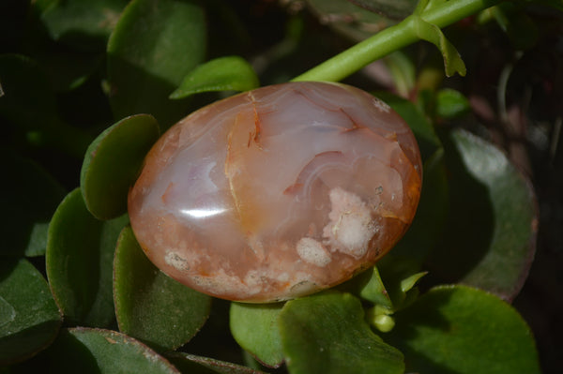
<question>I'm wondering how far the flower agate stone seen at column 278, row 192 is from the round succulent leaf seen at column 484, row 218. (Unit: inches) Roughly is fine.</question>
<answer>That's roughly 3 inches.</answer>
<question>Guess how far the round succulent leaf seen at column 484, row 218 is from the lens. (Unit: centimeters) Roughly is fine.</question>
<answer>Estimated at 23 centimeters.</answer>
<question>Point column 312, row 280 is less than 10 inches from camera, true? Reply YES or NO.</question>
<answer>YES</answer>
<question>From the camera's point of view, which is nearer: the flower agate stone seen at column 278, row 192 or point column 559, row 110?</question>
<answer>The flower agate stone seen at column 278, row 192 is nearer the lens.</answer>
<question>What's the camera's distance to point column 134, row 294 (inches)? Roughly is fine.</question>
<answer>Close to 8 inches.</answer>
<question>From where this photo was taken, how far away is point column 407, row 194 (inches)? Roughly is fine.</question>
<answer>Its depth is about 7 inches.</answer>
